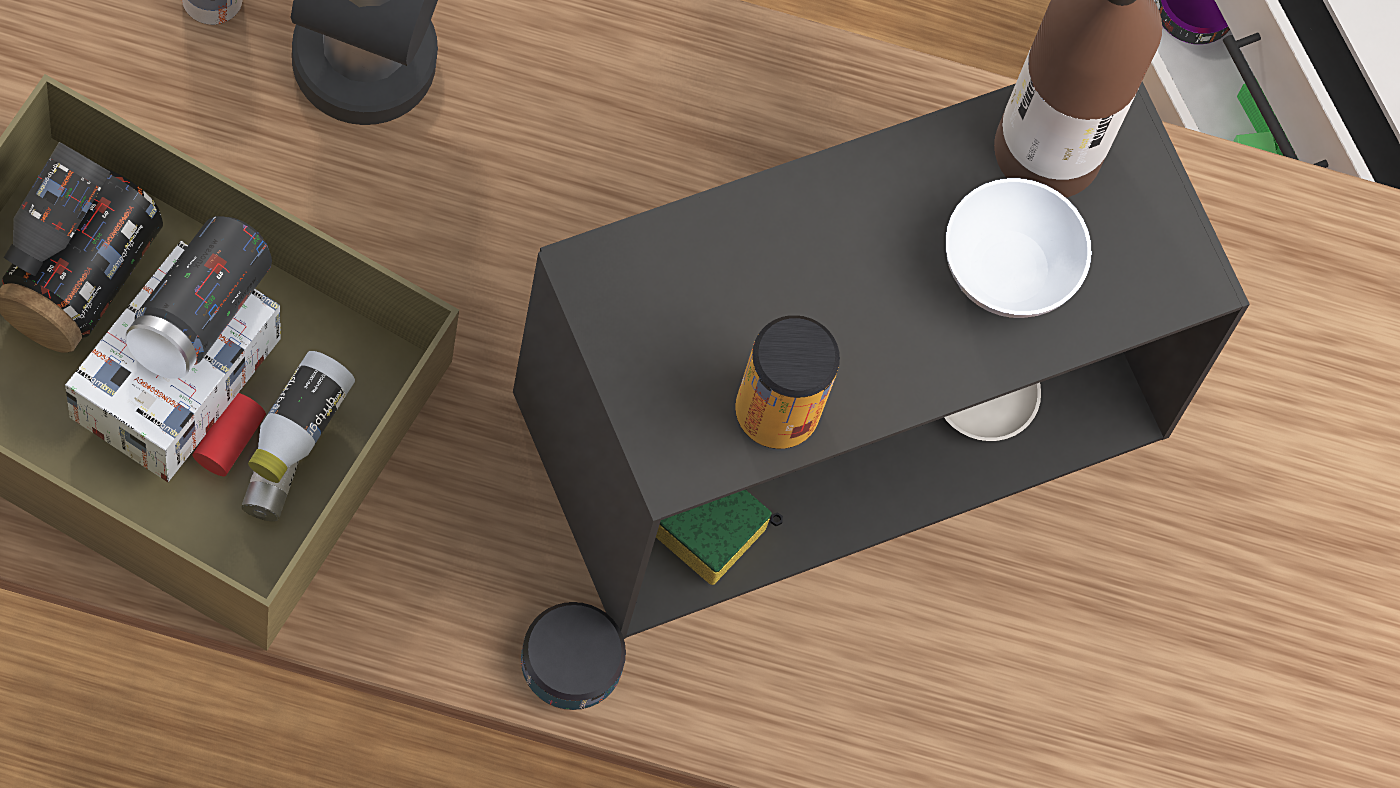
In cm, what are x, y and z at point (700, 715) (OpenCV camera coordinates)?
(0.0, 26.6, 357.0)

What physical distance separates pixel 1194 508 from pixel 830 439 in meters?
0.477

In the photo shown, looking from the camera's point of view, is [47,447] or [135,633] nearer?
[47,447]

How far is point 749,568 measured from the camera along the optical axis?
3.612 meters

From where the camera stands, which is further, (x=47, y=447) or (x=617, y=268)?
(x=47, y=447)

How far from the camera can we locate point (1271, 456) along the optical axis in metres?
3.704

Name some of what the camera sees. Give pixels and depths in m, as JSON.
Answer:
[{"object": "cylinder", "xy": [229, 435], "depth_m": 3.574}, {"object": "bottle", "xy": [54, 207], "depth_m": 3.518}]

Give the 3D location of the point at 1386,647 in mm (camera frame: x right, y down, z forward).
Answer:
(582, 215, 3654)

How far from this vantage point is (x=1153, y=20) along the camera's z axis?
320.6cm

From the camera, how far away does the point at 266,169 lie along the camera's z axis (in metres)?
3.700

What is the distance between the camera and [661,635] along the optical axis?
359.0 cm

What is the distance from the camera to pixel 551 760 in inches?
176.31

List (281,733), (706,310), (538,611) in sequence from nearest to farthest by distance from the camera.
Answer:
1. (706,310)
2. (538,611)
3. (281,733)

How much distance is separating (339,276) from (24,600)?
1.008 meters

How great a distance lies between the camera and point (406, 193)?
3.706m

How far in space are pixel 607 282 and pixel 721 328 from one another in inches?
3.78

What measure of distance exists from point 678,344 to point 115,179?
545 mm

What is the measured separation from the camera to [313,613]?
3.565m
